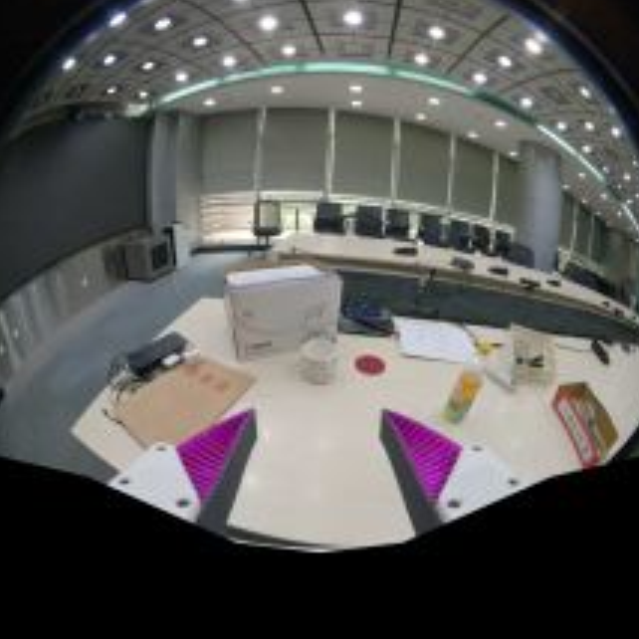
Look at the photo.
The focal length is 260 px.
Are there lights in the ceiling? Yes, many lights are switched on in the ceiling.
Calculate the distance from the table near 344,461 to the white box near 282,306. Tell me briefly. It comes to 0.42 metres.
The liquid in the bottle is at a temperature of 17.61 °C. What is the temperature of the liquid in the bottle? The liquid in the bottle is at 17.61 °C.
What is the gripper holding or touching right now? The gripper isn't holding anything; its jaws are open and empty.
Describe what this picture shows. A wide fisheye view of a conference room shows an open gripper with purple inner pads over a pale table holding a cardboard box, a cup, a bottle, papers and other items, with rows of dark chairs behind.
